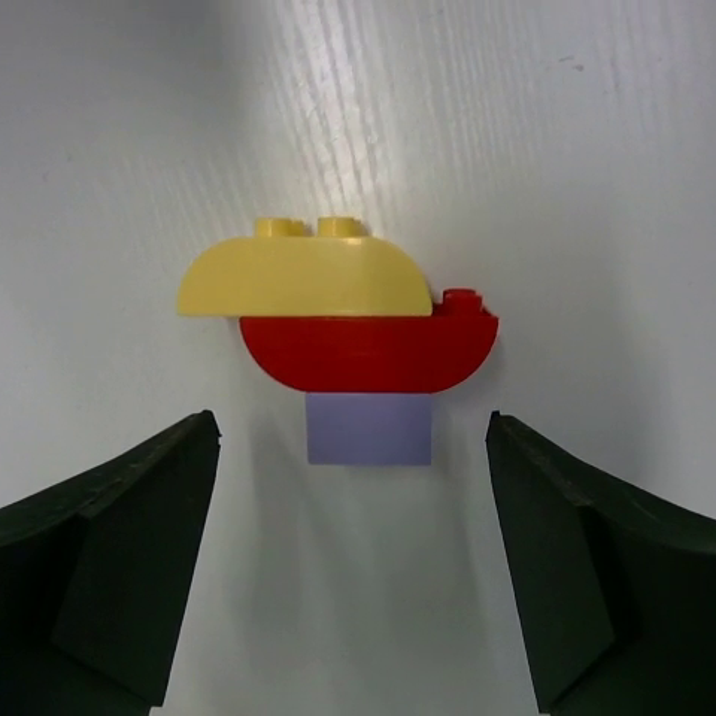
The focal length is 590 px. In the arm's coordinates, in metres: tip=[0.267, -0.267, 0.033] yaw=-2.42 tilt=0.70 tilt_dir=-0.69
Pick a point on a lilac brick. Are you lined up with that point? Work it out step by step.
Lilac brick: at (369, 430)
Where the gripper would land if lowered vertically: (350, 431)
Gap right in the image: about 0.005 m
Gap up in the image: about 0.001 m
Image right, in the arm's axes = (cos(yaw), sin(yaw)) = (cos(-2.42), sin(-2.42)) = (-0.751, -0.661)
Image up, in the arm's axes = (-sin(yaw), cos(yaw)) = (0.661, -0.751)
Move = gap right * image right + gap up * image up = 0.005 * (-0.751, -0.661) + 0.001 * (0.661, -0.751) = (-0.003, -0.004) m
New position = tip + move = (0.267, -0.267) + (-0.003, -0.004) = (0.264, -0.271) m
Distance to move = sqrt((-0.003)^2 + (-0.004)^2) = 0.005 m
Lined up (within 0.02 m)? 0.005 < 0.02, so yes
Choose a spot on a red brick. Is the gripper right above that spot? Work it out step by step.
Red brick: at (369, 346)
Where the gripper would land if lowered vertically: (350, 431)
Gap right in the image: about 0.005 m
Gap up in the image: about 0.022 m
Image right, in the arm's axes = (cos(yaw), sin(yaw)) = (cos(-2.42), sin(-2.42)) = (-0.751, -0.661)
Image up, in the arm's axes = (-sin(yaw), cos(yaw)) = (0.661, -0.751)
Move = gap right * image right + gap up * image up = 0.005 * (-0.751, -0.661) + 0.022 * (0.661, -0.751) = (0.011, -0.020) m
New position = tip + move = (0.267, -0.267) + (0.011, -0.020) = (0.278, -0.287) m
Distance to move = sqrt(0.011^2 + (-0.020)^2) = 0.023 m
Lined up (within 0.02 m)? 0.023 >= 0.02, so no
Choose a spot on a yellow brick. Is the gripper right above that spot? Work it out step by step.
Yellow brick: at (305, 278)
Where the gripper would land if lowered vertically: (350, 431)
Gap right in the image: about -0.011 m
Gap up in the image: about 0.039 m
Image right, in the arm's axes = (cos(yaw), sin(yaw)) = (cos(-2.42), sin(-2.42)) = (-0.751, -0.661)
Image up, in the arm's axes = (-sin(yaw), cos(yaw)) = (0.661, -0.751)
Move = gap right * image right + gap up * image up = -0.011 * (-0.751, -0.661) + 0.039 * (0.661, -0.751) = (0.034, -0.022) m
New position = tip + move = (0.267, -0.267) + (0.034, -0.022) = (0.301, -0.289) m
Distance to move = sqrt(0.034^2 + (-0.022)^2) = 0.040 m
Lined up (within 0.02 m)? 0.040 >= 0.02, so no
